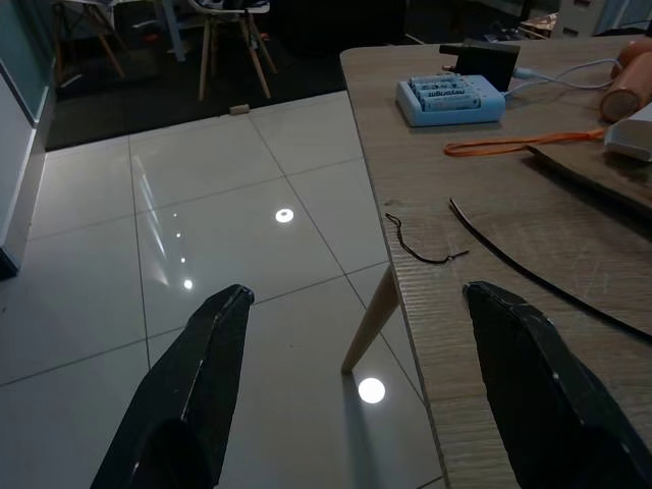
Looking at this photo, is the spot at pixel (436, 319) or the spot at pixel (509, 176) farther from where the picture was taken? The spot at pixel (509, 176) is the farther one.
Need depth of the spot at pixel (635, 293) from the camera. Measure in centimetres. Maybe 21.6 cm.
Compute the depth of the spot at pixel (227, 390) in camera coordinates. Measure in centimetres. Estimated at 8.4 cm.
